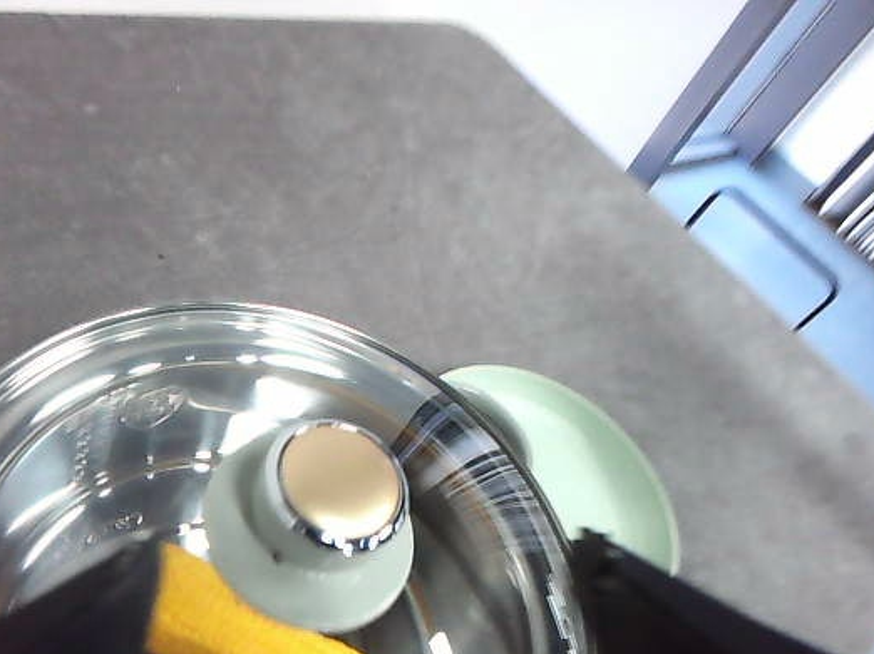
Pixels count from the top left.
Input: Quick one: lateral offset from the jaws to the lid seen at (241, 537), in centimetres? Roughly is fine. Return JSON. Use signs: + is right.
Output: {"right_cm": -4}
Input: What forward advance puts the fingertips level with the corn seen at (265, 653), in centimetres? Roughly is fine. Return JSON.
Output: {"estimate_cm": 12}
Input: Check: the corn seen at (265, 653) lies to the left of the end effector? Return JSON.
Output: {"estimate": true}
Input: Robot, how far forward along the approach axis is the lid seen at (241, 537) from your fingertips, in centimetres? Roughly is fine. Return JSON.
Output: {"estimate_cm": 8}
